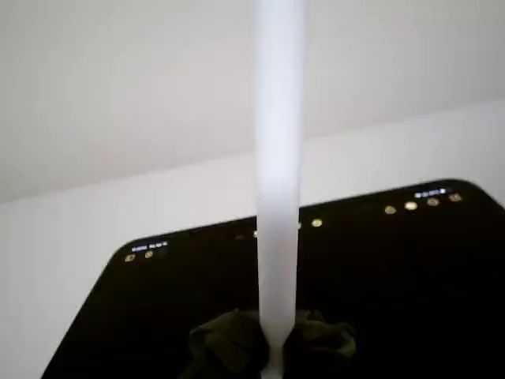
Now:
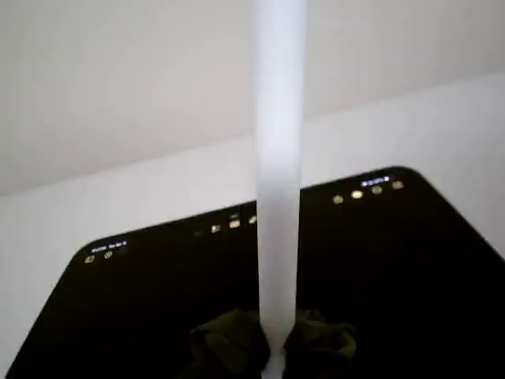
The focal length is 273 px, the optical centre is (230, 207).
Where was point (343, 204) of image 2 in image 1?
[394, 214]
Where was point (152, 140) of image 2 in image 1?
[190, 147]
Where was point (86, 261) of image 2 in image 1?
[126, 260]
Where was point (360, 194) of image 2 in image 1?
[414, 206]
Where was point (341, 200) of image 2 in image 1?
[393, 210]
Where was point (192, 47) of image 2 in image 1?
[236, 58]
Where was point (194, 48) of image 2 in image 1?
[238, 59]
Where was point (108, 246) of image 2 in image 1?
[148, 246]
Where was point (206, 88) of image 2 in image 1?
[247, 97]
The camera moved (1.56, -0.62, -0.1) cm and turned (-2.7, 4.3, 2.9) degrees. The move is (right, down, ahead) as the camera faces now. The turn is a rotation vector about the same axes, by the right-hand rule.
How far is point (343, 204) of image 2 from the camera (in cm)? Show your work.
In image 1: (394, 214)
Lens distortion: small
Without the rotation = (394, 214) rotated by (2.7, -4.3, -2.9) degrees = (367, 194)
Shift in x = 367 − 343 = 24 px
Pixels from centre = 367 − 230 = 137 px
Depth = (focal length × move right − pixels from centre × move ahead) ÷ shift = (273 × 1.56 − 137 × (-0.1)) ÷ 24 = (425.88 − (-13.7)) ÷ 24 = 439.58 ÷ 24 = 18.3 cm
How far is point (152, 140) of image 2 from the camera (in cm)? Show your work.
In image 1: (190, 147)
Lens distortion: small
Without the rotation = (190, 147) rotated by (2.7, -4.3, -2.9) degrees = (165, 135)
Shift in x = 165 − 152 = 13 px
Pixels from centre = 165 − 230 = -65 px
Depth = (focal length × move right − pixels from centre × move ahead) ÷ shift = (273 × 1.56 − (-65) × (-0.1)) ÷ 13 = (425.88 − 6.5) ÷ 13 = 419.38 ÷ 13 = 32.3 cm
